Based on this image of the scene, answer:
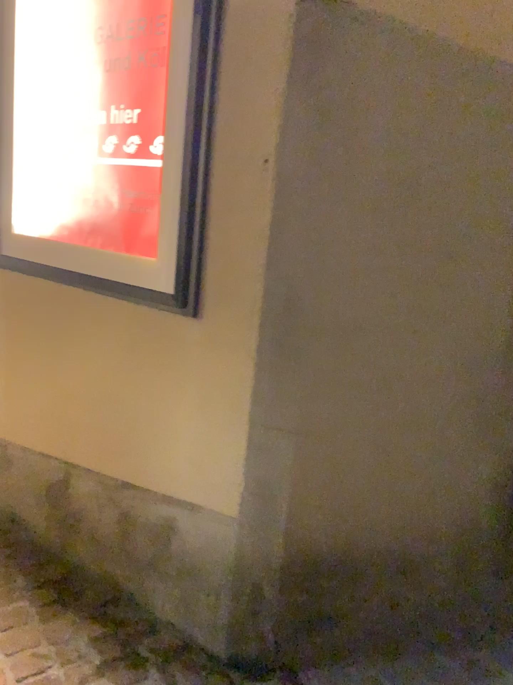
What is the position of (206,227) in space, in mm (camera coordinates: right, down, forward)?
(-127, -274, 1446)

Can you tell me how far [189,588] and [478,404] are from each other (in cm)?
102

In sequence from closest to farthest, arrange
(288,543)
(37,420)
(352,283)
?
(352,283)
(288,543)
(37,420)

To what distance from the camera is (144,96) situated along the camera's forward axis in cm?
169

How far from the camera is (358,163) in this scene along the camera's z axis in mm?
1315

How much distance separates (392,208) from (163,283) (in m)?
0.63

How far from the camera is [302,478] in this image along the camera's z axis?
1.45 metres

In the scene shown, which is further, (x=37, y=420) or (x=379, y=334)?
(x=37, y=420)

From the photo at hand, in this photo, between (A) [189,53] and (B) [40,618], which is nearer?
(A) [189,53]

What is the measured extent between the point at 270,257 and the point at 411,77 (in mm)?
530

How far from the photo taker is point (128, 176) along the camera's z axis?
1779 millimetres

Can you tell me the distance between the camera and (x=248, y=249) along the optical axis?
1391 millimetres

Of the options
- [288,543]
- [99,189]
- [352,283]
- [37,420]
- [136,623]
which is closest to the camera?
[352,283]

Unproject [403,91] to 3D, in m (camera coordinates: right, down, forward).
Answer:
(0.35, -0.57, 1.32)

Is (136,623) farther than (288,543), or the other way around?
(136,623)

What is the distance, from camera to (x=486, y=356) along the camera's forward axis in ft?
5.55

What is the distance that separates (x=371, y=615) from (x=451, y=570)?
33 cm

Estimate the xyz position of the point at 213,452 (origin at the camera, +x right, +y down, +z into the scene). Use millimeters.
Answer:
(-114, 318, 1541)

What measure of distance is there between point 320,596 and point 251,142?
1.23 m

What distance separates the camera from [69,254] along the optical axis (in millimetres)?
1838

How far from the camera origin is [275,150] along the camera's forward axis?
1.31m

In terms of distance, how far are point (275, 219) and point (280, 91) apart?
0.28 meters

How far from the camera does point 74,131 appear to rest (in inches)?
77.7
